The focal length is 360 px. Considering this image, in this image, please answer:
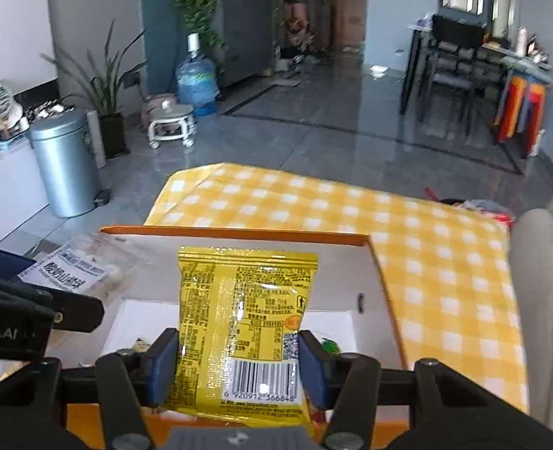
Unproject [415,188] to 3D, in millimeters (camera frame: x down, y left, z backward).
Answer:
(-184, -681, -1686)

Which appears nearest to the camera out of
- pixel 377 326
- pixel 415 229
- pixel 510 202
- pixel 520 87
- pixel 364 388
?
pixel 364 388

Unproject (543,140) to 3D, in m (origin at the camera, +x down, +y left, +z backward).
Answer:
(-0.690, -2.083, -2.204)

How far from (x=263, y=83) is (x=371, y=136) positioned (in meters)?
1.50

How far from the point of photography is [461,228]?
608mm

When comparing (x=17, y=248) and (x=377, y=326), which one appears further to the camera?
(x=17, y=248)

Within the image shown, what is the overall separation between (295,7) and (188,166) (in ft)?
13.10

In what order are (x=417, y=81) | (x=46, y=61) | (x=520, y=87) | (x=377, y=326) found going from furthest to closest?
(x=417, y=81) → (x=520, y=87) → (x=46, y=61) → (x=377, y=326)

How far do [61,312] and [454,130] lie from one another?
2943 millimetres

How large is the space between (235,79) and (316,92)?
747mm

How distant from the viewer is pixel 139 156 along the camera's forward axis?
1819mm

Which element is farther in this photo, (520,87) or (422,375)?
(520,87)

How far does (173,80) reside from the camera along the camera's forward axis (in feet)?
8.23

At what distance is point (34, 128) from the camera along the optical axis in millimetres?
1144

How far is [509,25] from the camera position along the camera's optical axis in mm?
2997

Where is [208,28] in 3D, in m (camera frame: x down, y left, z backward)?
(-1.481, 0.469, -2.411)

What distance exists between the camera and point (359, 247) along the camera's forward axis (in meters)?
0.38

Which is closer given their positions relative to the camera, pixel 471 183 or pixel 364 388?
pixel 364 388

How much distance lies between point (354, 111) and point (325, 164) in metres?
1.08

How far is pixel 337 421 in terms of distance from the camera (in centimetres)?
6.4

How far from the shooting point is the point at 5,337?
0.09 meters

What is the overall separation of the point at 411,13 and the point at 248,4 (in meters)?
2.37

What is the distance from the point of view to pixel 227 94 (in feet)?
9.53
